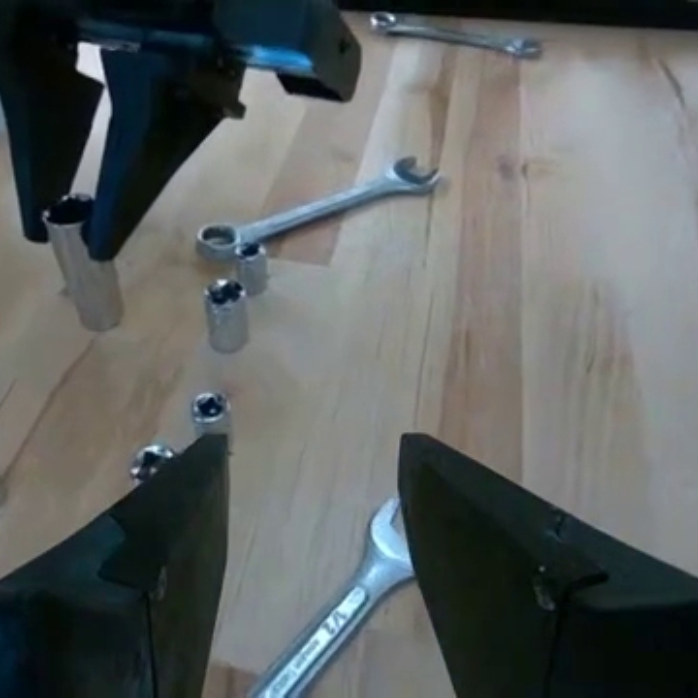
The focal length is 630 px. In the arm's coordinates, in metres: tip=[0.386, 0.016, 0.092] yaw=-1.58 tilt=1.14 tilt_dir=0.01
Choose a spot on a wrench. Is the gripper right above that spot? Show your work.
Wrench: at (332, 621)
Where the gripper would land: (318, 660)
Error right in the picture ≈ 0.005 m
Error up in the picture ≈ 0.011 m
Picture right, in the arm's axes = (cos(yaw), sin(yaw)) = (cos(-1.58), sin(-1.58)) = (-0.009, -1.000)
Picture up, in the arm's axes = (-sin(yaw), cos(yaw)) = (1.000, -0.009)
Move = error right · picture right + error up · picture up = 0.005 · (-0.009, -1.000) + 0.011 · (1.000, -0.009) = (0.011, -0.005) m
Goal = tip + move = (0.386, 0.016) + (0.011, -0.005) = (0.397, 0.011) m
Distance to move = √(0.011² + (-0.005)²) = 0.012 m
Lined up (within 0.02 m)? 0.012 < 0.02, so yes
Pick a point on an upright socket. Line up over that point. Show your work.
Upright socket: at (88, 291)
Where the gripper would land: (318, 660)
Error right in the picture ≈ -0.085 m
Error up in the picture ≈ 0.133 m
Picture right, in the arm's axes = (cos(yaw), sin(yaw)) = (cos(-1.58), sin(-1.58)) = (-0.009, -1.000)
Picture up, in the arm's axes = (-sin(yaw), cos(yaw)) = (1.000, -0.009)
Move = error right · picture right + error up · picture up = -0.085 · (-0.009, -1.000) + 0.133 · (1.000, -0.009) = (0.134, 0.084) m
Goal = tip + move = (0.386, 0.016) + (0.134, 0.084) = (0.520, 0.100) m
Distance to move = √(0.134² + 0.084²) = 0.158 m
Lined up before moving (within 0.02 m)? 0.158 ≥ 0.02, so no
